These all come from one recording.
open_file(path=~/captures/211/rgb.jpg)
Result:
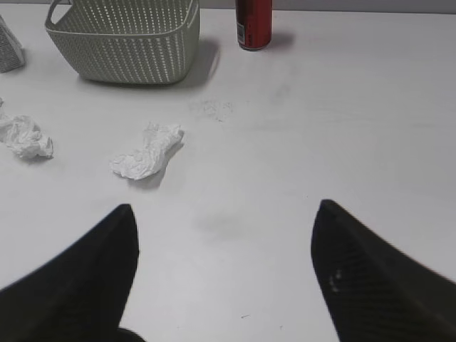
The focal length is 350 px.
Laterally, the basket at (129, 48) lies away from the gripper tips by 5 inches left.
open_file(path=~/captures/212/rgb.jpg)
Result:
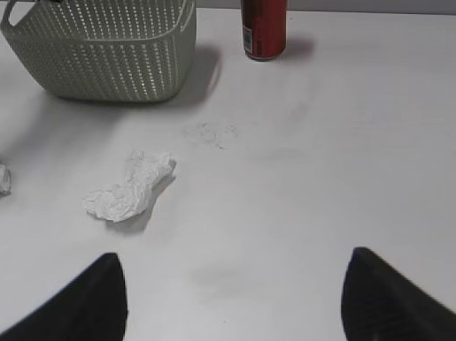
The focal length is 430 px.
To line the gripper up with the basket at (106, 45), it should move 5 inches left and 1 inch up.
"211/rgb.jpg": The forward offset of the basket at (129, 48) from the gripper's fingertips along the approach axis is 15 inches.
